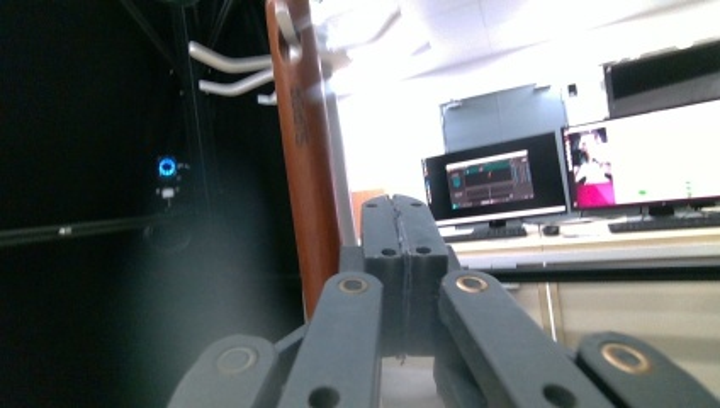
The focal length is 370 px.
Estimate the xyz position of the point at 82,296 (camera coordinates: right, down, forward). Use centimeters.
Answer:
(-84.5, 28.4, 112.0)

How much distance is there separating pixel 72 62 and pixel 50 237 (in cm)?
55.1

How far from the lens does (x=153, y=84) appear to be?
137.4cm

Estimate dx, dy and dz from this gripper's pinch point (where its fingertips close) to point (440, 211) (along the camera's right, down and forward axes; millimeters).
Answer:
(381, 27, 1635)

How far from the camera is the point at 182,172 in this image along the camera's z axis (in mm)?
1424

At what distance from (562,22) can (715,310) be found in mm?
3409

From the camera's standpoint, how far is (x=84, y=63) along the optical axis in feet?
3.855

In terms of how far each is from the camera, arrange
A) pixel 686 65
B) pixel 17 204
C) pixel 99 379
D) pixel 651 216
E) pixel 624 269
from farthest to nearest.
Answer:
1. pixel 686 65
2. pixel 651 216
3. pixel 99 379
4. pixel 17 204
5. pixel 624 269

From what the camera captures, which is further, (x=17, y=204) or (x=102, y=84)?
(x=102, y=84)

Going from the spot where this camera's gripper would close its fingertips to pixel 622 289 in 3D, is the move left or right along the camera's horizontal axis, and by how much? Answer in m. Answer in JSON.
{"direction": "right", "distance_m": 0.839}

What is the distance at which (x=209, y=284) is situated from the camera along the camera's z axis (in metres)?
1.451

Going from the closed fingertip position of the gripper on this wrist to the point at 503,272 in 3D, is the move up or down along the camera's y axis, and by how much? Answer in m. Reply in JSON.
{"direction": "down", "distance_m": 0.176}

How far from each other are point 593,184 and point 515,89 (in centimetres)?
272.5

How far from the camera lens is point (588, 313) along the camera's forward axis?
3.996ft

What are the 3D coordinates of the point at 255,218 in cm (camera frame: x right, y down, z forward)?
(-39.0, 5.4, 140.3)

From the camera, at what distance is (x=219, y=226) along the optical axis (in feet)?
4.728

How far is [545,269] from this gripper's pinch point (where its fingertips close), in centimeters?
96.7

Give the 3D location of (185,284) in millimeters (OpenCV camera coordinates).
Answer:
(-672, 315, 1433)

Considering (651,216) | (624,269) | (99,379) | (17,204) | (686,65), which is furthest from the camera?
(686,65)

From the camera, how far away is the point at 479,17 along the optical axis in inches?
138.57

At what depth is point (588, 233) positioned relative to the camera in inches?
50.89

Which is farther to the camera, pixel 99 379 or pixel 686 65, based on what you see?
pixel 686 65

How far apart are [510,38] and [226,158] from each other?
3446 millimetres

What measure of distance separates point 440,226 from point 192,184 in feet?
3.615

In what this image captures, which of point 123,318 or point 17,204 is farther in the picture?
point 123,318

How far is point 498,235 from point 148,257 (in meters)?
1.346

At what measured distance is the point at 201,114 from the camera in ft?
4.620
